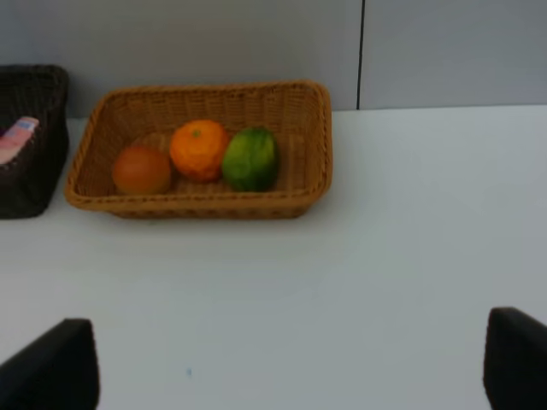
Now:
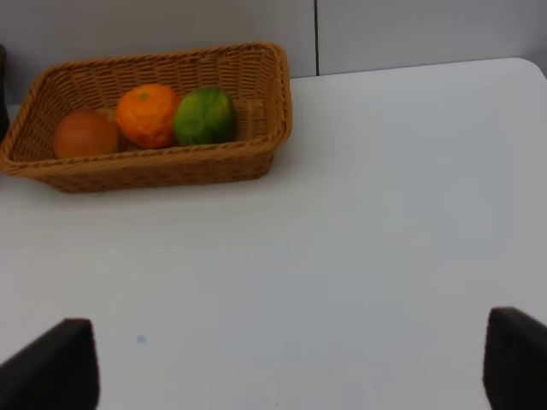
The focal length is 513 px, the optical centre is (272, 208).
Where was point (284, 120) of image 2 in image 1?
[324, 171]
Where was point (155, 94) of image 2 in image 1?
[207, 132]
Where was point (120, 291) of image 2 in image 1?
[170, 321]
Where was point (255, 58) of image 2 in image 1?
[301, 96]
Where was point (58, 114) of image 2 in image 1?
[115, 138]
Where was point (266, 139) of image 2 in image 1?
[307, 192]
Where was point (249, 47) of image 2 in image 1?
[294, 85]
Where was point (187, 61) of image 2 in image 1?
[235, 96]
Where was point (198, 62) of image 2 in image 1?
[246, 97]
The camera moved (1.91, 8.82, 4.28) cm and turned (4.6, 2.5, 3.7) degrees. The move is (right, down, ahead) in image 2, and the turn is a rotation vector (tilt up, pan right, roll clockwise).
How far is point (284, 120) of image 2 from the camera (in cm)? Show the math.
Same point in image 1: (324, 171)
Lens distortion: small
Corrected for the turn = (324, 171) rotated by (-4.6, -2.5, -3.7) degrees = (300, 210)
Disparity in y = 210 - 120 = 90 px
Pixels from centre = 210 - 208 = 2 px
Depth = (focal length * move down - pixels from centre * move ahead) / disparity = (513 * 8.82 - 2 * 4.28) / 90 = (4524.66 - 8.56) / 90 = 4516.1 / 90 = 50.2 cm
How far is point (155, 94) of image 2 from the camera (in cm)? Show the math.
Same point in image 1: (207, 132)
Lens distortion: small
Corrected for the turn = (207, 132) rotated by (-4.6, -2.5, -3.7) degrees = (181, 178)
Disparity in y = 178 - 94 = 84 px
Pixels from centre = 178 - 208 = -30 px
Depth = (focal length * move down - pixels from centre * move ahead) / disparity = (513 * 8.82 - (-30) * 4.28) / 84 = (4524.66 - (-128.4)) / 84 = 4653.06 / 84 = 55.4 cm
